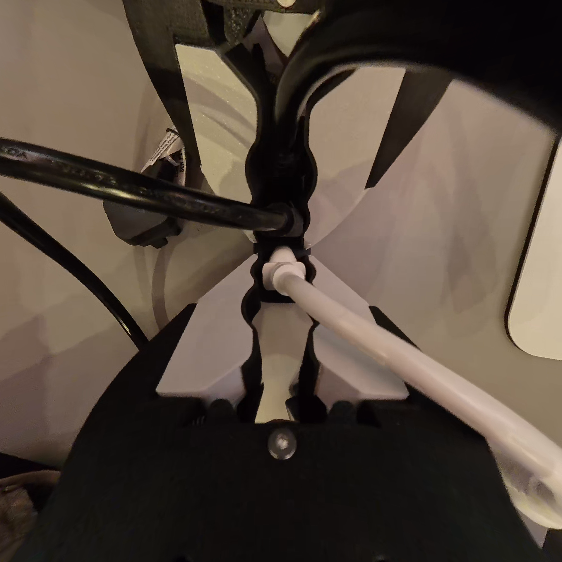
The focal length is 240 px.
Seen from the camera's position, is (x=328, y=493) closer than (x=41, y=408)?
Yes

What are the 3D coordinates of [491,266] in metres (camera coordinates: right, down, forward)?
(0.158, -0.011, 0.177)

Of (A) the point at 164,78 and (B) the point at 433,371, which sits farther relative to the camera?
(A) the point at 164,78

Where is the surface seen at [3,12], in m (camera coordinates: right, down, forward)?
(-0.192, -0.186, 0.163)

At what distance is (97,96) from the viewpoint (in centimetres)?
16.9

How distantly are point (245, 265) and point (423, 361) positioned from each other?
0.09 meters

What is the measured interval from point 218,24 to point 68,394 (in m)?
0.27

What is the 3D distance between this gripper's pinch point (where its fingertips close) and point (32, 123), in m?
0.21

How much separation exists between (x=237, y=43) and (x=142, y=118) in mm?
140

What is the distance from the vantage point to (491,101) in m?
0.16

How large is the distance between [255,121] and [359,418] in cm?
10.3

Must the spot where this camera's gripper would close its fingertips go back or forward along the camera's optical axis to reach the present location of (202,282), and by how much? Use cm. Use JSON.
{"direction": "forward", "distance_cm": 3.3}

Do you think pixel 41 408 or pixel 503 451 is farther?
pixel 41 408

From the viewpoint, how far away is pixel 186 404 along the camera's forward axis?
60 mm

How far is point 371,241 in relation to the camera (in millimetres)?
177

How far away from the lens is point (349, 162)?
91 mm

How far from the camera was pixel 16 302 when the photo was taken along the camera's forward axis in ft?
0.62

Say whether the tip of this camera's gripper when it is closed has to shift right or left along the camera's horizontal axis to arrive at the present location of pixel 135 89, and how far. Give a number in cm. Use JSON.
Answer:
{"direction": "left", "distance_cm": 10.4}

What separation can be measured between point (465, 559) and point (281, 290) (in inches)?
3.22

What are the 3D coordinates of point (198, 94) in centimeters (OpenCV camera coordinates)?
(-2.9, -6.5, 8.3)

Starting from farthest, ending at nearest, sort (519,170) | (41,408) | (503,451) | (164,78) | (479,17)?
1. (41,408)
2. (519,170)
3. (164,78)
4. (503,451)
5. (479,17)

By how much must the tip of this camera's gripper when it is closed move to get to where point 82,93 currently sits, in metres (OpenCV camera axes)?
(-0.143, -0.120, 0.017)

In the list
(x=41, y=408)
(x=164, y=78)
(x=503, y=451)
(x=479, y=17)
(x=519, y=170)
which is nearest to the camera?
(x=479, y=17)

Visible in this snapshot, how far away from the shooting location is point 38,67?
168mm

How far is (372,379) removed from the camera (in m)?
0.07

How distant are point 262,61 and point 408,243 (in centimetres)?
14.5

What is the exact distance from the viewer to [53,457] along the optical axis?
0.679ft
